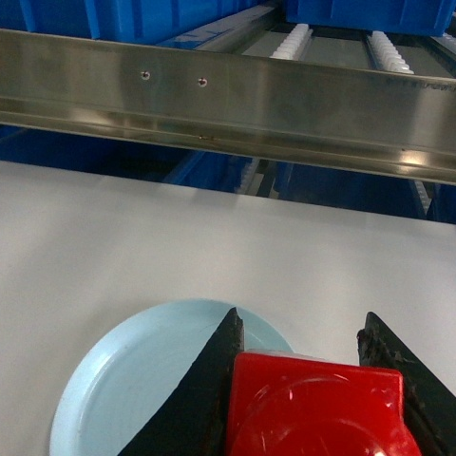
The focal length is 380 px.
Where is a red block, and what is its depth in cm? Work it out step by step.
Pixel: (321, 409)
Opposite edges: (229, 404), (403, 404)
Size in the image = 403 − 229 = 174 px
Actual size ≈ 3.1 cm
Depth = focal length × actual size ÷ size in the image = 380 × 3.1 ÷ 174 = 6.8 cm
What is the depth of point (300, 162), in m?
0.39
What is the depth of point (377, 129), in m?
0.36
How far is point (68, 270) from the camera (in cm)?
38.3
